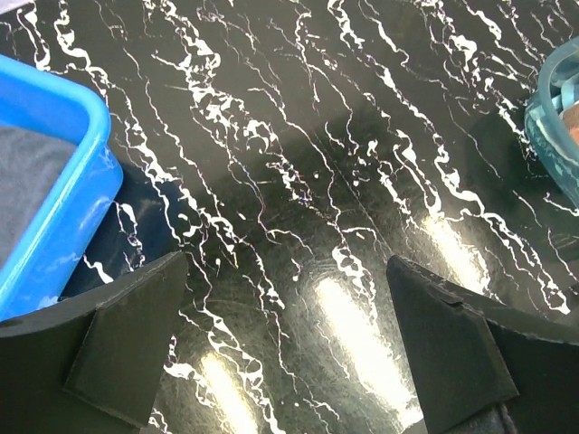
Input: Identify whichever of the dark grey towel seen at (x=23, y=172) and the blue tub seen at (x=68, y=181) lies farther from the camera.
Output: The dark grey towel
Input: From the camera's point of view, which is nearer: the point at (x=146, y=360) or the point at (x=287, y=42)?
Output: The point at (x=146, y=360)
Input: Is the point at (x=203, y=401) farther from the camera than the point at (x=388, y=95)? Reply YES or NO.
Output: NO
